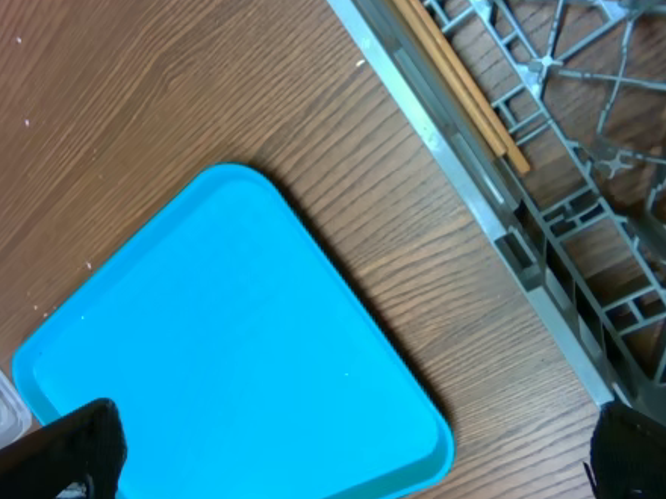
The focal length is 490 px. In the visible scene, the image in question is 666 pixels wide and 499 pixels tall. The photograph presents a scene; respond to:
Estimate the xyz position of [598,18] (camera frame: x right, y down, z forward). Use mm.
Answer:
(147, -127, 261)

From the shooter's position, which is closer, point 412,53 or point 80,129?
point 412,53

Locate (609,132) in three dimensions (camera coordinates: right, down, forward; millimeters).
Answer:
(162, -69, 278)

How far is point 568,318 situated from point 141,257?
0.36m

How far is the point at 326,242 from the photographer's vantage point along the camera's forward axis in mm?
375

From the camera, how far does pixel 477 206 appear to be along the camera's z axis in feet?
0.73

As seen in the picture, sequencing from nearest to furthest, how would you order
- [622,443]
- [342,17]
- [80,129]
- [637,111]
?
[622,443] < [342,17] < [637,111] < [80,129]

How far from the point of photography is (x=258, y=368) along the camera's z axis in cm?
43.2

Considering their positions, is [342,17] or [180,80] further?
[180,80]

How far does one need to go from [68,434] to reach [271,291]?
32.4 cm

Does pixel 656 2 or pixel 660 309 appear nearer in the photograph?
pixel 656 2

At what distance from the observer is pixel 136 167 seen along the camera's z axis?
42.1 centimetres

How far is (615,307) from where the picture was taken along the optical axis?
298 mm

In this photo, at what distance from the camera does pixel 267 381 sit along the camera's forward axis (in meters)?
0.43

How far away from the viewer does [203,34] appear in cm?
36.2

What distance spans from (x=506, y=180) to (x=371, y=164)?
0.10 metres

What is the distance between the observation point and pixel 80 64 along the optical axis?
411 mm

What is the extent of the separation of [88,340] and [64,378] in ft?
0.23

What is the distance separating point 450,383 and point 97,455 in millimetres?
317

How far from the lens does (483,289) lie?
1.113 feet

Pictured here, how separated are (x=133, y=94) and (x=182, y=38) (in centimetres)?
6.6

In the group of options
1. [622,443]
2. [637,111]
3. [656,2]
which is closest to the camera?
[622,443]

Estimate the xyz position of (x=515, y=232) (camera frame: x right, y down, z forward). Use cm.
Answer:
(8.5, -0.8, 22.5)
